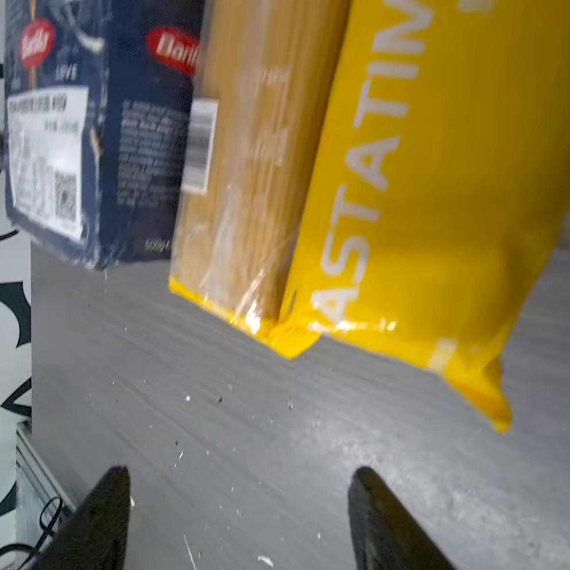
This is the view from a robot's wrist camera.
is the yellow pastatime bag near [431, 155] more right than the gripper fingers
Answer:
Yes.
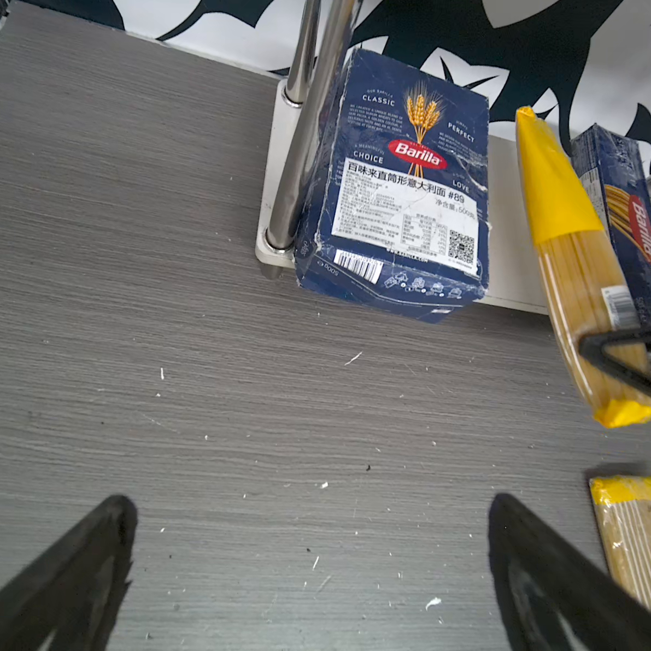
is the held yellow bag near [580, 267] more right than the gripper fingers
Answer:
Yes.
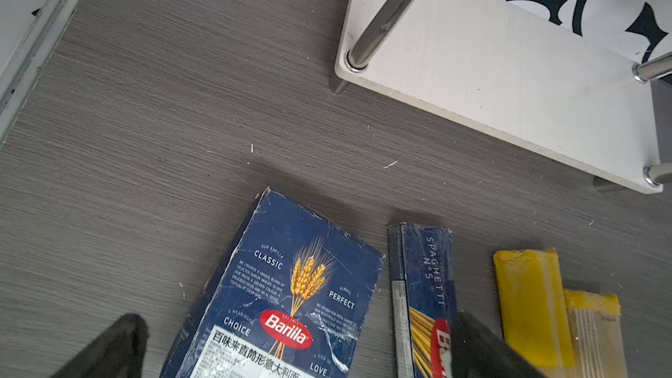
is the wide blue Barilla pack near [271, 324] more right than the gripper fingers
Answer:
No.
